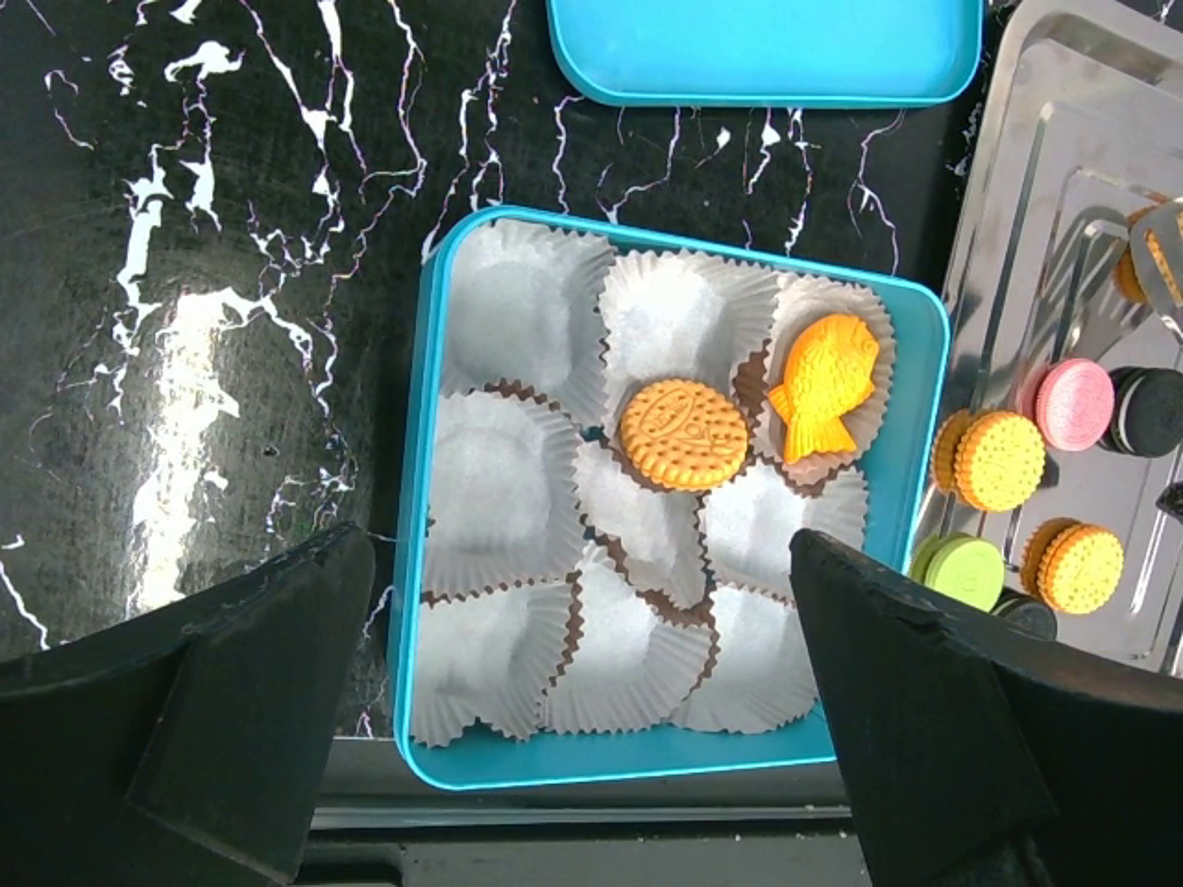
Prompt: how wide the round orange cookie at (682,435) is?
Response: 1.9in

Prompt: What's the depth to the teal box at (416,557)?
Response: 8.4in

Prompt: Between the teal box at (416,557) and the round orange cookie at (682,435), what's the distance?
Response: 4.2in

